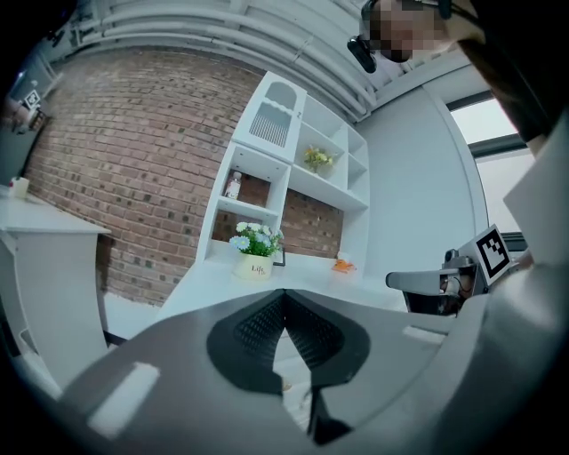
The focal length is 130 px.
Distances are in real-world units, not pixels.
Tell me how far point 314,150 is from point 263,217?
574 millimetres

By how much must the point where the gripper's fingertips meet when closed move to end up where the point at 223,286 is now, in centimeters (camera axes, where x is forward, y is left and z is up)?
(18.1, 15.4, -9.4)

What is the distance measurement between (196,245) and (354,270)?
3.449 feet

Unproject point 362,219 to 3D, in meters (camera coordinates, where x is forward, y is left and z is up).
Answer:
(0.949, -0.599, 0.051)

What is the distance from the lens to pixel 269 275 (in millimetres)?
437

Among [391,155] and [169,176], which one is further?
[391,155]

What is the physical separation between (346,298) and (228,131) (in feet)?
3.677

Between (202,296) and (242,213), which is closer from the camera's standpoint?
(202,296)

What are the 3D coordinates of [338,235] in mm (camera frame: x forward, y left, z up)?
(1206, -505, -97)

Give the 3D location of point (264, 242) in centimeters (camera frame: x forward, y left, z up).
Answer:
(39.7, 5.9, -5.0)

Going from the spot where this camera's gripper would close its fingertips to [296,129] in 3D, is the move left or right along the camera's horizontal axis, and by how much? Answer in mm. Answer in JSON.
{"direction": "right", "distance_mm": 57}

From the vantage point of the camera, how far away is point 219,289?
0.270m

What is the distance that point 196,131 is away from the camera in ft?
2.216

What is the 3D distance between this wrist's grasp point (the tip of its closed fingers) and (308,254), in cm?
95.4

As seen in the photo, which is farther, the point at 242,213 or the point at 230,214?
the point at 230,214

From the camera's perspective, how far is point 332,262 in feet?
3.391

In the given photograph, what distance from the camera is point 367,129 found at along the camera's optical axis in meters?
1.380

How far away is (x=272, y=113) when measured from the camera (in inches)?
22.62

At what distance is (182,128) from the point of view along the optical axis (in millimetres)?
629

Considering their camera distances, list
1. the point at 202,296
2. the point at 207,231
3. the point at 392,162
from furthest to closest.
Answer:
the point at 392,162 > the point at 207,231 > the point at 202,296

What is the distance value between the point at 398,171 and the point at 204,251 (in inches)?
63.40

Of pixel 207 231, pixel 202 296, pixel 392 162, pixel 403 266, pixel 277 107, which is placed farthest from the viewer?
pixel 392 162

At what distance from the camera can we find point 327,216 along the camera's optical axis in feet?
3.754

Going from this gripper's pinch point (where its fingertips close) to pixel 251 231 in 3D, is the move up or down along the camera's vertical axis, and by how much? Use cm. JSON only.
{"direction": "up", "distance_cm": 3.6}

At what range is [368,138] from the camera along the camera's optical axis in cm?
135.8

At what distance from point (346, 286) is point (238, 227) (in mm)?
494

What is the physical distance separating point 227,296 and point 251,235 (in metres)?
0.187
